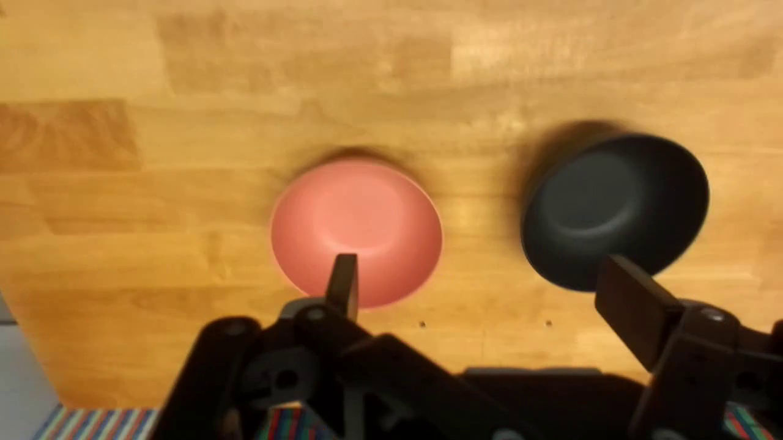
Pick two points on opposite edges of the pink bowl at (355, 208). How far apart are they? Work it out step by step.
Physical size ≈ 17.3 cm
Edge pixels: (273, 212), (440, 251)
Apparent size = √((440 − 273)² + (251 − 212)²) = 171 px
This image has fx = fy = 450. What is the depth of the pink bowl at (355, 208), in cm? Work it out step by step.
Depth = focal length × physical size / apparent size = 450 × 17.3 / 171 = 45.5 cm
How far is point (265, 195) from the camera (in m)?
0.488
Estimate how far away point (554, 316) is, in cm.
55.9
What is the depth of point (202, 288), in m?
0.548
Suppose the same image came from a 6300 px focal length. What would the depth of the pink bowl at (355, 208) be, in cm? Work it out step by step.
Depth = focal length × physical size / apparent size = 6300 × 17.3 / 171 = 637.4 cm
